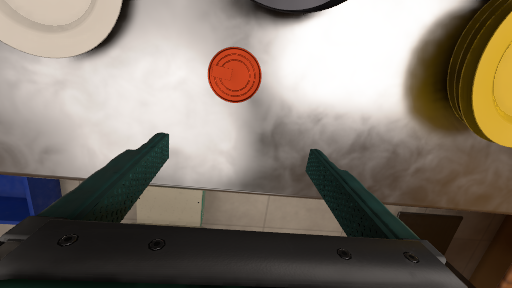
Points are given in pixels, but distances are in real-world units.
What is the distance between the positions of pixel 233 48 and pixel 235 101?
2.51 inches

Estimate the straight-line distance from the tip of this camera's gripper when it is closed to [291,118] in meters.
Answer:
0.240

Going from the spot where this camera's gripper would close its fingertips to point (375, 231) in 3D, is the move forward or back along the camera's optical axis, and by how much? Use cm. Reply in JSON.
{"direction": "back", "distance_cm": 9.8}

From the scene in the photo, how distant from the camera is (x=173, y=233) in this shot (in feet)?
0.232

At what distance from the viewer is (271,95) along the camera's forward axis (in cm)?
40.9

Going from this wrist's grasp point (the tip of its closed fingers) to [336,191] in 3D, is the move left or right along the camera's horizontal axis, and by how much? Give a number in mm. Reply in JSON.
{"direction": "right", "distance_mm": 69}

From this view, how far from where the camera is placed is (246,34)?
373 mm

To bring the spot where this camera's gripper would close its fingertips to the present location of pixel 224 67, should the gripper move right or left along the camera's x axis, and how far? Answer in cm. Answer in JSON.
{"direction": "left", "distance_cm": 2.5}

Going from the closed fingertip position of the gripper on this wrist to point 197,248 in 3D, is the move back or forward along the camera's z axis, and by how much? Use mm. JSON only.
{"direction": "back", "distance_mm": 141}

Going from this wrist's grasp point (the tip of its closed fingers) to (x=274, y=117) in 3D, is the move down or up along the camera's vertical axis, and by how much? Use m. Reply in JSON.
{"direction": "up", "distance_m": 0.059}

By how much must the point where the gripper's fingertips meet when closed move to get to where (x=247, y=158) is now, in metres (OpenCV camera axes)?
(-0.003, 0.020, 0.238)

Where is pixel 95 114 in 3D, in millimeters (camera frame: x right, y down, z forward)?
(-285, -52, 395)

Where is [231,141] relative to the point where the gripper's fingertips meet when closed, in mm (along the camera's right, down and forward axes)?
(-33, -13, 224)

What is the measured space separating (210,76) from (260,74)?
0.063m

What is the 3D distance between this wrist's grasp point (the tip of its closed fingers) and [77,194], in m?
0.128

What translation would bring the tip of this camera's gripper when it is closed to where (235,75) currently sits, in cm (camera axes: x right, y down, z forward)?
(-1.2, -9.5, 7.4)

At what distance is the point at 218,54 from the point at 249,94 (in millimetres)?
61

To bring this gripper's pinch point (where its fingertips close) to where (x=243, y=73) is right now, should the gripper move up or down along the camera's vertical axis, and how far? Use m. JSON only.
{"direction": "up", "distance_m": 0.098}

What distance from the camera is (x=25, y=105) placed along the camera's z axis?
0.381 meters

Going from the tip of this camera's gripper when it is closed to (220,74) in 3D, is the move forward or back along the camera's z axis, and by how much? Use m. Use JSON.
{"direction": "forward", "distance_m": 0.071}
